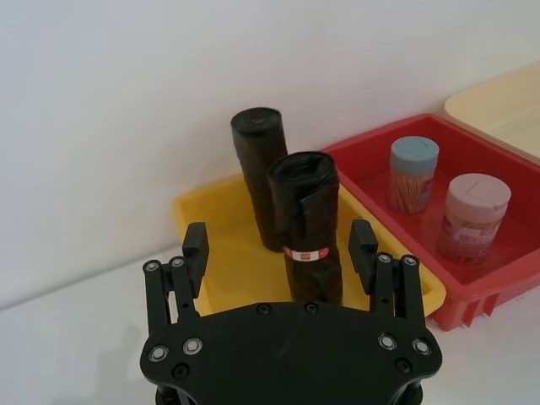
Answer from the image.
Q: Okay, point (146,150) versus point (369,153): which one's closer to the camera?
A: point (146,150)
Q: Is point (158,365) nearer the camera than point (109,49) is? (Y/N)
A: Y
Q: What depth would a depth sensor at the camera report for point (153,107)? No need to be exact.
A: about 13 inches
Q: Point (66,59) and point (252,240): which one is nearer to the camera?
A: point (66,59)
